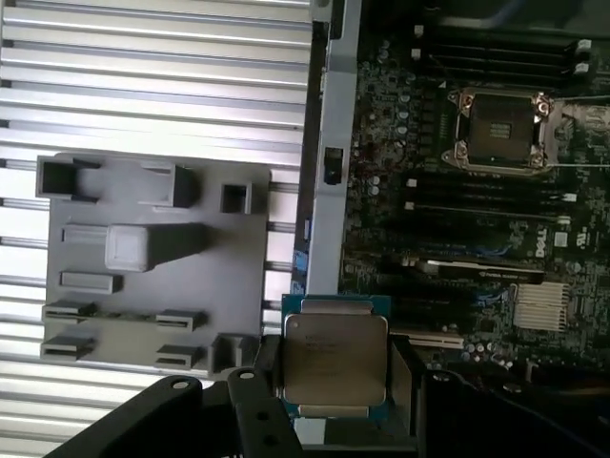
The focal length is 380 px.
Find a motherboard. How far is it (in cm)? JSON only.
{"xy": [477, 223], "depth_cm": 35.0}
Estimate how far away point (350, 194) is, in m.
0.352
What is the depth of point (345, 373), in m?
0.156
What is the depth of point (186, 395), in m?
0.097
